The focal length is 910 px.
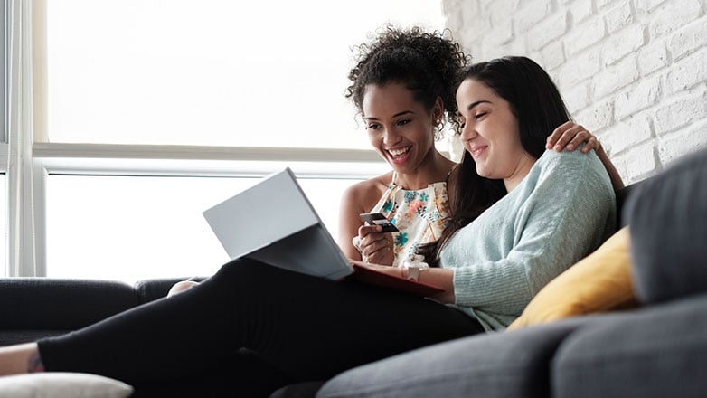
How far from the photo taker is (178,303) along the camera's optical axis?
1618 mm

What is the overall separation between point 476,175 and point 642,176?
626 mm

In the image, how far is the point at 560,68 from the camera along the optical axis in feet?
10.6

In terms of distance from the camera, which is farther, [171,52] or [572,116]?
[171,52]

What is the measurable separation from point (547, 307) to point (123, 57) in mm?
2712

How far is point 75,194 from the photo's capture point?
353cm

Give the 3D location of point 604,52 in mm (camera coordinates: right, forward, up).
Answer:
(819, 2980, 480)

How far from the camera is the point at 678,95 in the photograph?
263cm

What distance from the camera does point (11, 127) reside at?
336cm

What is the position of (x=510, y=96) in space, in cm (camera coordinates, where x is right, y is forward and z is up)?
(38, 221, 25)

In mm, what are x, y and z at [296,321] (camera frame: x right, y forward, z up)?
(-102, 1624, -218)

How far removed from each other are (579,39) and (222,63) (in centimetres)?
147

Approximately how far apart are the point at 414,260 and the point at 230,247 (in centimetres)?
65

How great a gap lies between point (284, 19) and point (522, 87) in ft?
6.21

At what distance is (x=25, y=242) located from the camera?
3.28 metres

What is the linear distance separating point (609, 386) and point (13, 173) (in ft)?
9.80

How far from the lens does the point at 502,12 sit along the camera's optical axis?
11.7 ft

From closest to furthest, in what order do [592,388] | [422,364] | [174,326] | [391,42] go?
[592,388] → [422,364] → [174,326] → [391,42]

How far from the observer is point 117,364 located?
62.4 inches

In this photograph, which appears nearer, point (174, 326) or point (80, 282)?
point (174, 326)

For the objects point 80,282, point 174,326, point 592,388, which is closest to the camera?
point 592,388

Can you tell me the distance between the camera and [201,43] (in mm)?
3779

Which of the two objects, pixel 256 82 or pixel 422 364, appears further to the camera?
pixel 256 82
